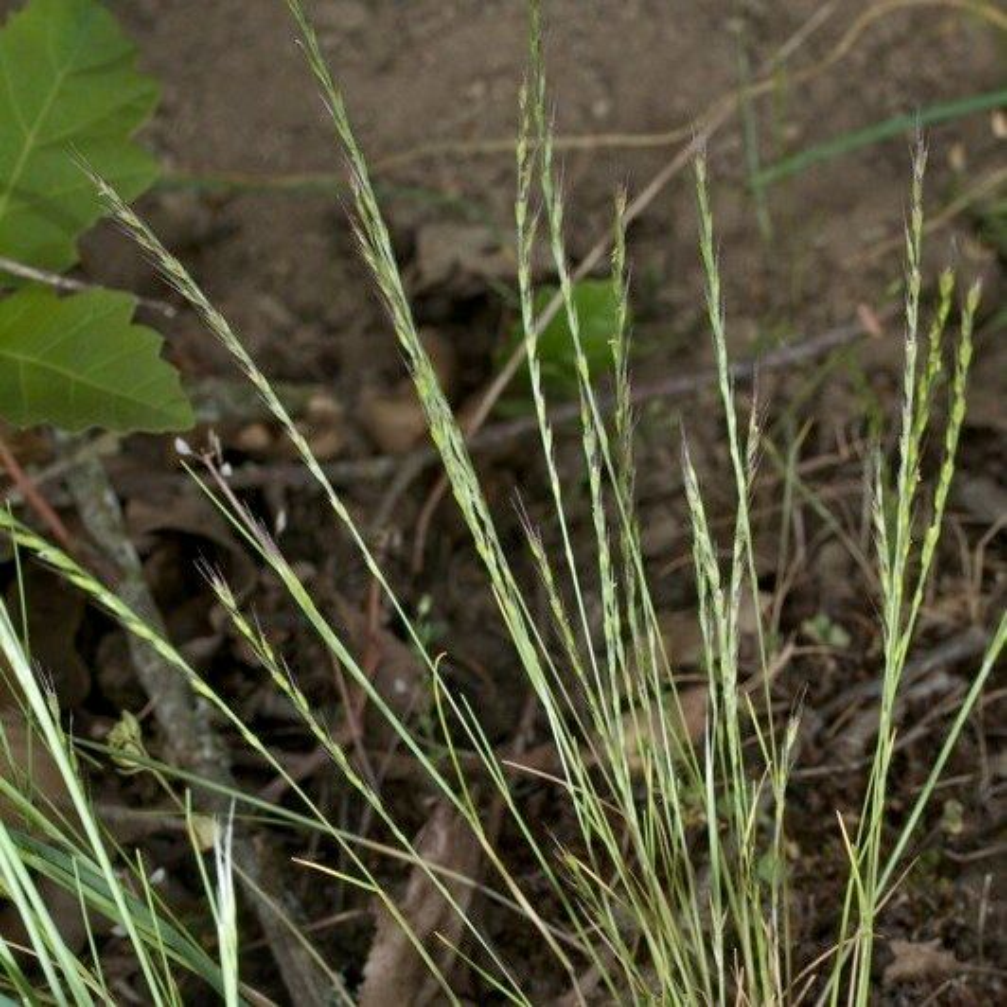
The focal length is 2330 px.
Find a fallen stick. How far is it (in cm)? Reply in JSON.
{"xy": [192, 731], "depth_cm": 61.4}
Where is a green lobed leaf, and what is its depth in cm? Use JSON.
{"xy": [563, 341], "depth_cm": 68.2}
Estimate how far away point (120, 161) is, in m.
0.597
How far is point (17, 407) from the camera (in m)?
0.568
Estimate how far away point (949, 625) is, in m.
0.645
